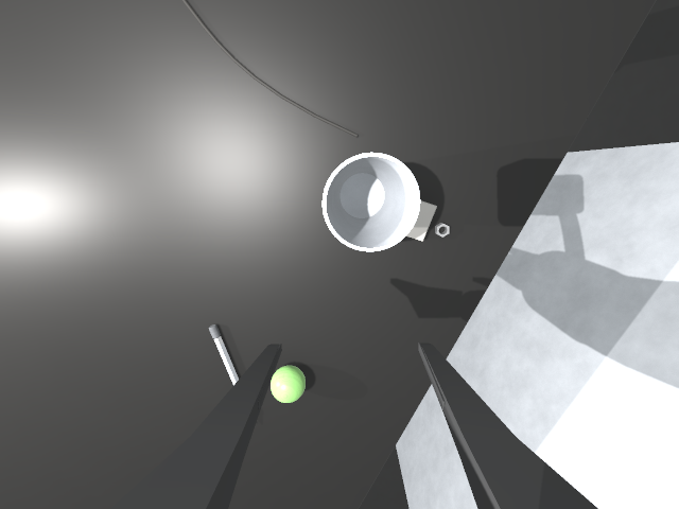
Input: Say the depth of the pencil at column 223, row 353.
A) 21.3 inches B) 13.4 inches
Output: B)
Input: Going by depth from the camera, is the cup at column 370, row 202 the nearer one relative to pixel column 658, row 459?
A) Yes B) No
Output: A)
Input: Could you estimate how far the ball at column 288, row 384 is from the camera?
A) 52.0 inches B) 25.6 inches C) 12.6 inches
Output: C)
Input: Tell me how far into the scene pixel column 173, row 331 sits, measured from the camera.
A) 6.9 inches B) 3.5 inches C) 13.5 inches
Output: C)
